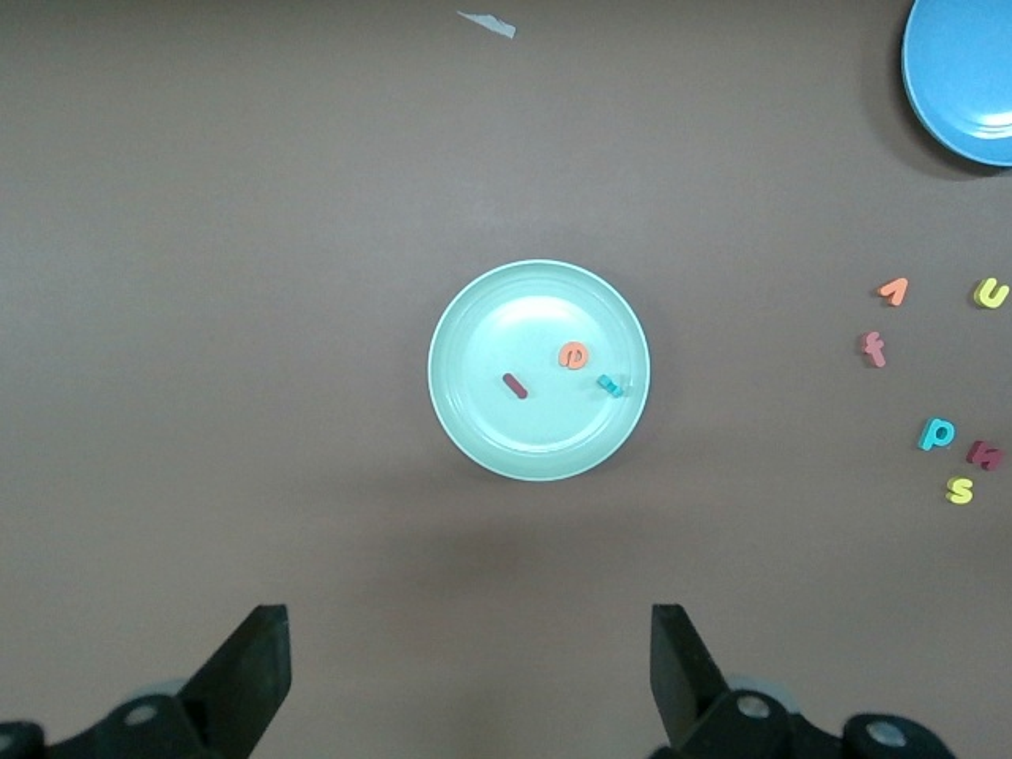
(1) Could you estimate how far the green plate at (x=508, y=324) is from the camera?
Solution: 55.8 cm
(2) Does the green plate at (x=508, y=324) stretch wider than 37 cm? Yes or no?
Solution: no
